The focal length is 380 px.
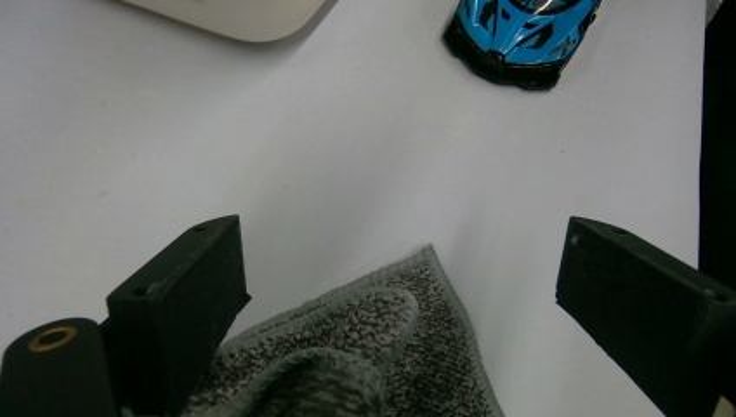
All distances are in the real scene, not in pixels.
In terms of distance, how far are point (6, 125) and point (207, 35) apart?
10.8 cm

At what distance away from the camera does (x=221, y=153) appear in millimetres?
181

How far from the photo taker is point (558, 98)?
0.663ft

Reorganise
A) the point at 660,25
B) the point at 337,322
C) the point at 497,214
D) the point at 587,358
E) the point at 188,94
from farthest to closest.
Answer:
the point at 660,25 → the point at 188,94 → the point at 497,214 → the point at 587,358 → the point at 337,322

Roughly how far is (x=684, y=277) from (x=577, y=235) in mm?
26

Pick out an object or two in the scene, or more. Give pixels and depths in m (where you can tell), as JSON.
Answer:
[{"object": "blue car", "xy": [521, 33], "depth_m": 0.193}, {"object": "bin", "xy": [235, 18]}, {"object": "grey towel", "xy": [382, 346], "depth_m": 0.104}]

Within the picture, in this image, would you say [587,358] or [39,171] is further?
[39,171]

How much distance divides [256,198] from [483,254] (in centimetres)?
10.4

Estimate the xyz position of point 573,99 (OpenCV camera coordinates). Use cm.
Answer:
(11.1, -5.9, 20.2)

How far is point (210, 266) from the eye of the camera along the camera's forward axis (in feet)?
0.261

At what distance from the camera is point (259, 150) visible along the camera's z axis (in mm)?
182

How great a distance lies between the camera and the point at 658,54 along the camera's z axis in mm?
218

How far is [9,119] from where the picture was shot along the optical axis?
0.185m

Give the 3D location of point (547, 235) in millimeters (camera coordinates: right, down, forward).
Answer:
(80, 12, 168)

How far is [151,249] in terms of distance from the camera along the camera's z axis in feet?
0.525

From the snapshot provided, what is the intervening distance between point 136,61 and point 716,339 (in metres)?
0.253

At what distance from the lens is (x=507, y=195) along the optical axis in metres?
0.176

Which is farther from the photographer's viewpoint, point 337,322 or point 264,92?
point 264,92
